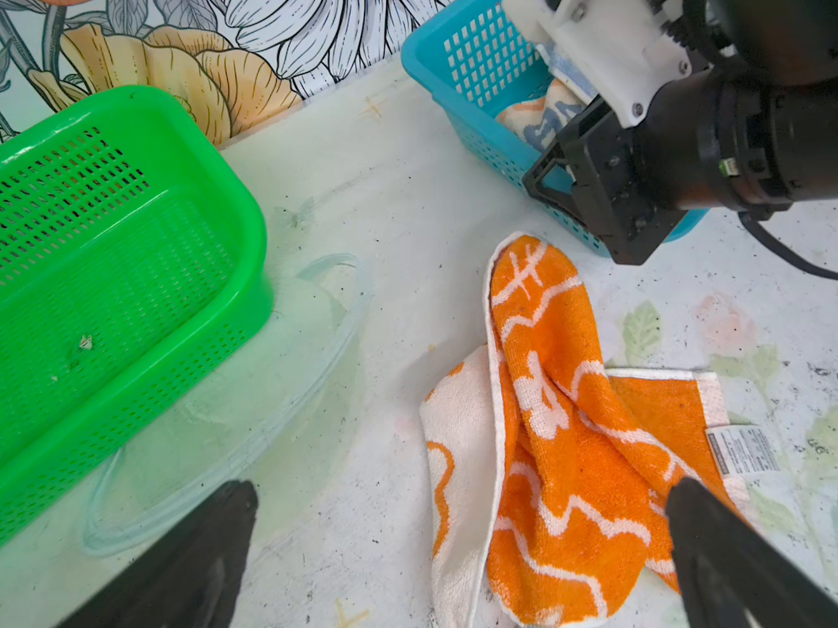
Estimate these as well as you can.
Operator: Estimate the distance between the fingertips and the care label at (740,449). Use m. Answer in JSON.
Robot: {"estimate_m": 0.286}
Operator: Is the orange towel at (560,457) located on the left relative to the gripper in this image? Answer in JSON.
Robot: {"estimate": false}
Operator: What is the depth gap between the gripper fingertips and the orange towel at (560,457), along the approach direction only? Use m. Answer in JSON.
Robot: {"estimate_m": 0.113}
